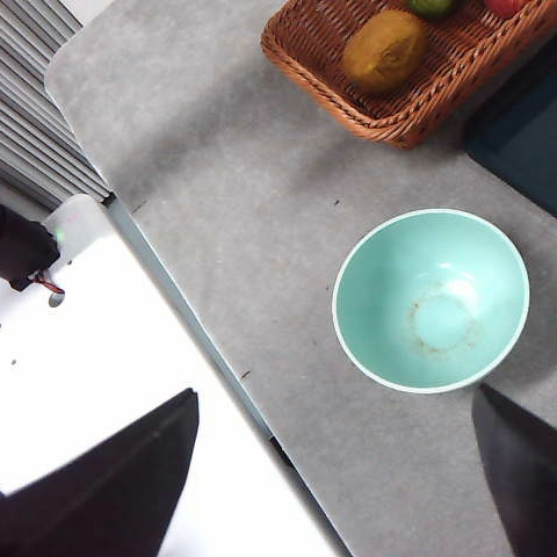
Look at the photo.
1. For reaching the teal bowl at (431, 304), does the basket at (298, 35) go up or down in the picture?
down
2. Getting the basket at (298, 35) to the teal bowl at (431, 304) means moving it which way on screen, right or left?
right
